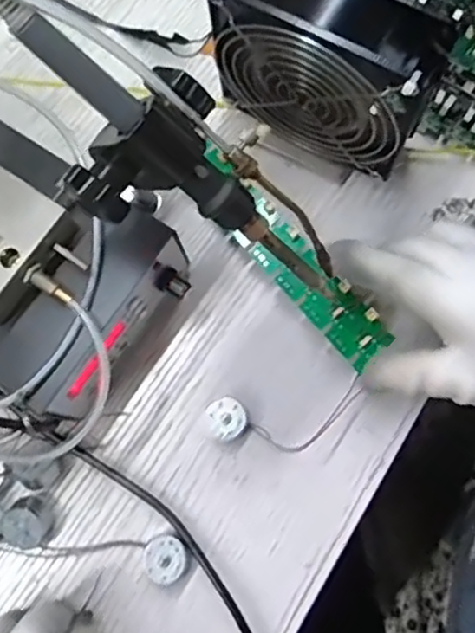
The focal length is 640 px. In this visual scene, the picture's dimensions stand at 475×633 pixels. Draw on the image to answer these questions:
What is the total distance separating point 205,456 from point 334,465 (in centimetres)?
7.2

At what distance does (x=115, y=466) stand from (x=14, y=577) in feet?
0.256

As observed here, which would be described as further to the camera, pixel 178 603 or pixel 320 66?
pixel 178 603

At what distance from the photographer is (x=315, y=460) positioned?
14.73 inches

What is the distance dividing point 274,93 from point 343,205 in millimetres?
88

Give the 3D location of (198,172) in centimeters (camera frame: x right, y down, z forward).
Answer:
(-1.6, -5.9, 25.7)

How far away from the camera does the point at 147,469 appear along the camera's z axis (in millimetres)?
371

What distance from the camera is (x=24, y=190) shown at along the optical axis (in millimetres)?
311

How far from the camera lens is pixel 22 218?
12.15 inches

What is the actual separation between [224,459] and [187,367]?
0.056m

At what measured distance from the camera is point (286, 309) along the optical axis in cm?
39.0

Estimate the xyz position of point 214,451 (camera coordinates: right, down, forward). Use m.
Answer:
(-0.013, 0.074, 0.373)

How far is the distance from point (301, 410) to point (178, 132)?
0.193 m

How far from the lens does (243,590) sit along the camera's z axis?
359mm

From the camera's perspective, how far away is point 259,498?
0.369 metres

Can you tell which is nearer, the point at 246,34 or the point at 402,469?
the point at 246,34

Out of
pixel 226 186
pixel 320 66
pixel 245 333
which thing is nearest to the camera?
pixel 226 186

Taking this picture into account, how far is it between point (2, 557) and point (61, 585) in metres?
0.039

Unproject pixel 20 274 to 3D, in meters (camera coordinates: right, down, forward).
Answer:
(-0.105, -0.021, 0.308)

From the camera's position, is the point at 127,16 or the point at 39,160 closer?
the point at 39,160

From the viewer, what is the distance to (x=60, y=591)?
0.362m

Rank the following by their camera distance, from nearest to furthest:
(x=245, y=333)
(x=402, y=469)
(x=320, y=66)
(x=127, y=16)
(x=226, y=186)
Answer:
(x=226, y=186) → (x=320, y=66) → (x=245, y=333) → (x=127, y=16) → (x=402, y=469)

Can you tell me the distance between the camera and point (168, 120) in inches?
9.74
